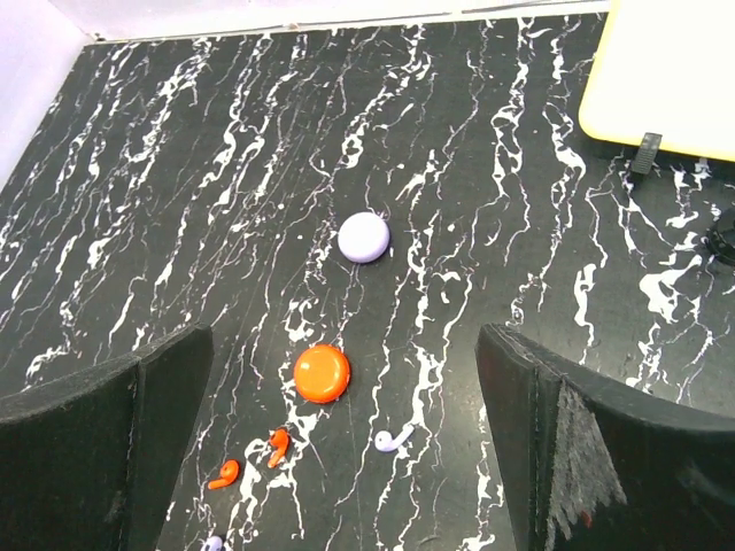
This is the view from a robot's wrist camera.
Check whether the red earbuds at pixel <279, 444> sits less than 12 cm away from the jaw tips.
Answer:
No.
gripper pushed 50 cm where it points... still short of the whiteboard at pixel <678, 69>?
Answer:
No.
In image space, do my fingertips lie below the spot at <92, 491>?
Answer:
No.
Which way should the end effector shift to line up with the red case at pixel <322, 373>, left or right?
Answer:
left
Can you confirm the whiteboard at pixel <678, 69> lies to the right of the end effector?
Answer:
Yes.
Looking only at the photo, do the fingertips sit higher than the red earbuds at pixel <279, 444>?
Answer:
Yes.
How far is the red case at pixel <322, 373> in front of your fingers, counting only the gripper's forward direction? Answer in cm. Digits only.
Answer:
10.0
